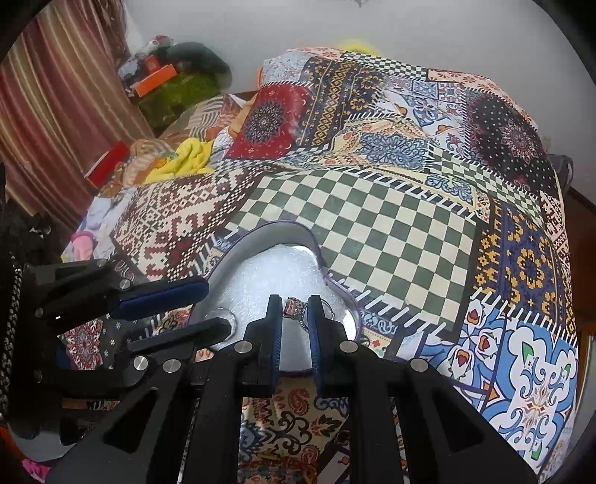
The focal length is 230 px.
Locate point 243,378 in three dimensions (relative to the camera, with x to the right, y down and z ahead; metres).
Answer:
(-0.016, 0.043, 0.066)

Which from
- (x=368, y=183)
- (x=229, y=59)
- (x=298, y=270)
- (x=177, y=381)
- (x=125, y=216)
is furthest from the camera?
(x=229, y=59)

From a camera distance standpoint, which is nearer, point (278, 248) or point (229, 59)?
point (278, 248)

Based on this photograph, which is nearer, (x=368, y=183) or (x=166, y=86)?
(x=368, y=183)

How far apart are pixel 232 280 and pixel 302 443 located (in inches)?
4.62

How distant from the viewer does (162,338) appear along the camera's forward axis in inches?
3.43

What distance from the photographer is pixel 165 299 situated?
110 millimetres

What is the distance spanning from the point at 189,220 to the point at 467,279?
0.877 feet

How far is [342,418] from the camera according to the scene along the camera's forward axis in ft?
0.354

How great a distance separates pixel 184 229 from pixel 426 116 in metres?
0.471

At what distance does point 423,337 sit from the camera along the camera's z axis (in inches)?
4.90

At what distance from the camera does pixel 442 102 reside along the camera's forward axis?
36.9cm

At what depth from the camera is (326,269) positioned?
0.488 ft

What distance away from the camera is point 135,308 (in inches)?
3.87

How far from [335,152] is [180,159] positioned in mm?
373

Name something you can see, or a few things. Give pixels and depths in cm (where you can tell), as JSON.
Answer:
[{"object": "plain silver ring", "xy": [228, 317]}, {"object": "patchwork bedspread", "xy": [373, 208], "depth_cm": 18.2}, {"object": "heart-shaped tin", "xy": [261, 231], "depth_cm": 15.9}, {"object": "pink stone", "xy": [294, 309], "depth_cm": 13.0}]

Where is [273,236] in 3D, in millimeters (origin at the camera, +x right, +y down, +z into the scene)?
(-12, -7, 163)

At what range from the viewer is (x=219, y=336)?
10.4 cm
